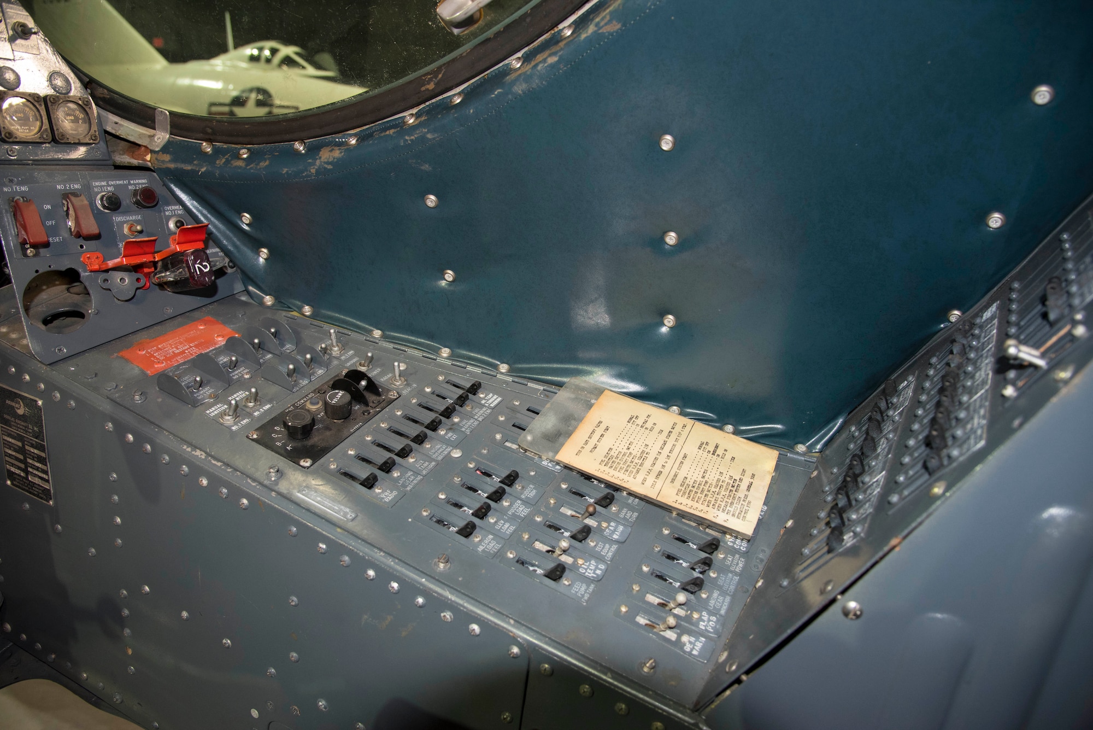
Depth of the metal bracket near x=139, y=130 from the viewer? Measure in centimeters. approximately 60.0 centimeters
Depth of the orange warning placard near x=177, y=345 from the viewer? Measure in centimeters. approximately 58.4 centimeters
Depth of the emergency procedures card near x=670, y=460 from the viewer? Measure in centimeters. approximately 50.6 centimeters
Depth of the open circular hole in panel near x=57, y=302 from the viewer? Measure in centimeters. approximately 57.9 centimeters
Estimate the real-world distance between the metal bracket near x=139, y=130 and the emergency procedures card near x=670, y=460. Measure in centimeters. approximately 53.2 centimeters
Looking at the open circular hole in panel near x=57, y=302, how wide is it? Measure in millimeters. approximately 59 millimeters
